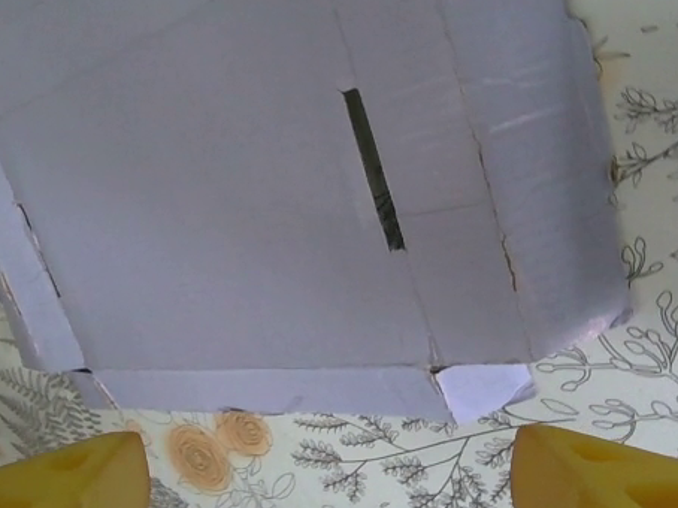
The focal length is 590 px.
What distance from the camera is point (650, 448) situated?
0.185 metres

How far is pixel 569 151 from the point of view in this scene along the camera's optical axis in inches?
6.40

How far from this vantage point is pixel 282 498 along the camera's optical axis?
272 mm

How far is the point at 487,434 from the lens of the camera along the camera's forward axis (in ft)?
0.691

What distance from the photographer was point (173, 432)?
29.4 cm

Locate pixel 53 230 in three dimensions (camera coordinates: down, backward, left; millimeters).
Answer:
(-11, -272, 136)

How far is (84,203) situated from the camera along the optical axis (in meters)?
0.250

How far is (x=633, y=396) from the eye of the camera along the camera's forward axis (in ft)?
0.597

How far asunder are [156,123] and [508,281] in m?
0.134

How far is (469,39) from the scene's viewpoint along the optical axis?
149 mm

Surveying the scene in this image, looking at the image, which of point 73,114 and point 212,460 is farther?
point 212,460

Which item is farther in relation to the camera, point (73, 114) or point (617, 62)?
point (73, 114)

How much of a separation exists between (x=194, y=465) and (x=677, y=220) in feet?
0.797

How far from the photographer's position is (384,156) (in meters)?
0.169

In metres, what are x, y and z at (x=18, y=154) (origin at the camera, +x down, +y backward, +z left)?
(-0.046, -0.264, 0.149)

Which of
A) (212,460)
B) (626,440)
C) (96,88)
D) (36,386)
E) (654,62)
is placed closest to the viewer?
(654,62)

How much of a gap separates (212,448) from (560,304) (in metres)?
0.189

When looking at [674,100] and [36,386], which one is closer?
[674,100]

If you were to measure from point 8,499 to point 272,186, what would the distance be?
0.439ft

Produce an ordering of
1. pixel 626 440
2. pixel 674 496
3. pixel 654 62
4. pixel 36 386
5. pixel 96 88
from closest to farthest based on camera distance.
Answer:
pixel 674 496 → pixel 654 62 → pixel 626 440 → pixel 96 88 → pixel 36 386

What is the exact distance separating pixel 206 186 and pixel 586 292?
129 millimetres

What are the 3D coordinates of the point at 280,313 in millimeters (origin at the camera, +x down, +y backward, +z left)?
(21, -213, 22)

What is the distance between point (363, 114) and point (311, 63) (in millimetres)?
22
